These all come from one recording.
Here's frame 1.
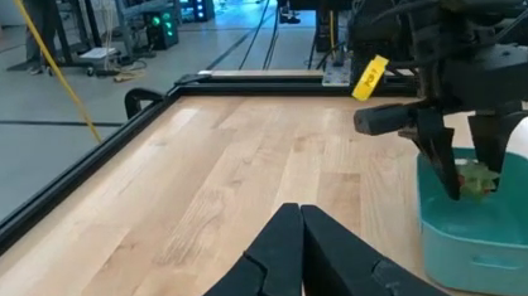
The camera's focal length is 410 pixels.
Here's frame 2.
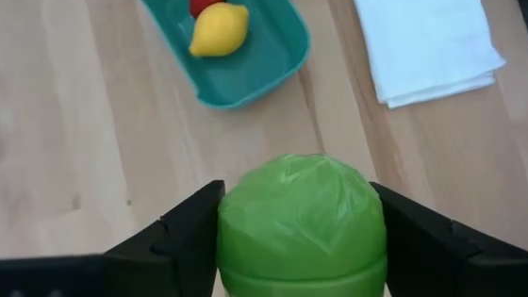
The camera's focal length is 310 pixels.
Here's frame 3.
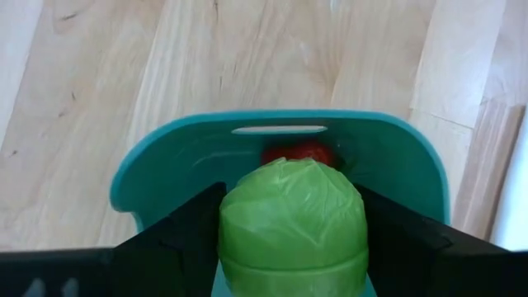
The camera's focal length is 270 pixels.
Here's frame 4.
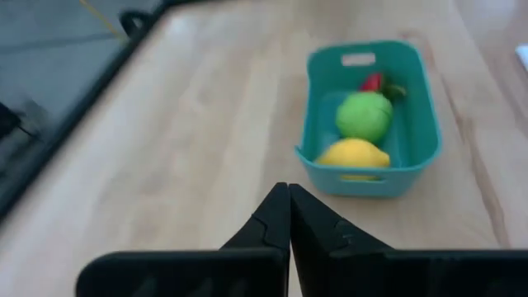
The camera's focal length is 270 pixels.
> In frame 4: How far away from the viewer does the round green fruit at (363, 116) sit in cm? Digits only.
23.7
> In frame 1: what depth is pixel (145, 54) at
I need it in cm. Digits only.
481.1
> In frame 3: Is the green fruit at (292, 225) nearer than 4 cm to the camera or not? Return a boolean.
False
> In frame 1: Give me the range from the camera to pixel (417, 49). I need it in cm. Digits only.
34.6
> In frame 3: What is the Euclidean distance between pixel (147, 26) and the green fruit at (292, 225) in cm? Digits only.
11.3
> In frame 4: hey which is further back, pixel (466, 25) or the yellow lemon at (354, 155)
pixel (466, 25)
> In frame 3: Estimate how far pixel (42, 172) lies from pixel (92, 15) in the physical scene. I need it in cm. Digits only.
7.4
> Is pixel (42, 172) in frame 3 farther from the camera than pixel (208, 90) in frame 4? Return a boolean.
False
